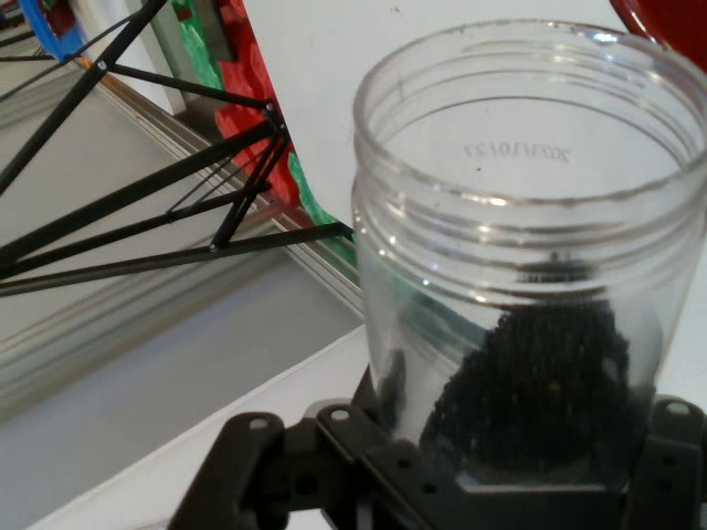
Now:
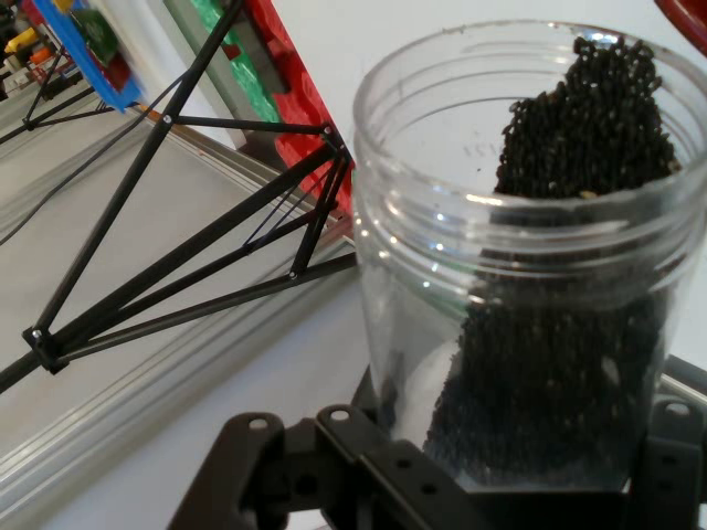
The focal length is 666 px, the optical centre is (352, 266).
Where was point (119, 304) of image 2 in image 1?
[20, 254]
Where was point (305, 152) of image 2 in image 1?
[243, 127]
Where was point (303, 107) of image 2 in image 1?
[248, 79]
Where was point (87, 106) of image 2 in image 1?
[25, 51]
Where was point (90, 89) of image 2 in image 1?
[29, 33]
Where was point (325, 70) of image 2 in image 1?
[273, 40]
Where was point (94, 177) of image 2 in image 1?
[20, 124]
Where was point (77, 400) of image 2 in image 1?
out of view
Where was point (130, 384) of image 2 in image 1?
[24, 341]
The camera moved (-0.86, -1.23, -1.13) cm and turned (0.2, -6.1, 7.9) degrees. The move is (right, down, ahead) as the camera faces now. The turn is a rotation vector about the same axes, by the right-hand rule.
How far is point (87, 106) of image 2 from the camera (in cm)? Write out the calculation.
Match in image 1: (25, 51)
Lens distortion: small
Corrected for the turn = (25, 51) rotated by (-0.2, 6.1, -7.9) degrees = (85, 103)
Disparity in y = 103 - 106 = -3 px, too small to triangulate
Depth: about 268.6 cm
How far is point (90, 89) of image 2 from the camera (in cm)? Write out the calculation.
Match in image 1: (29, 33)
Lens distortion: small
Corrected for the turn = (29, 33) rotated by (-0.2, 6.1, -7.9) degrees = (86, 86)
Disparity in x = 86 - 90 = -4 px, too small to triangulate
Depth: about 263.2 cm
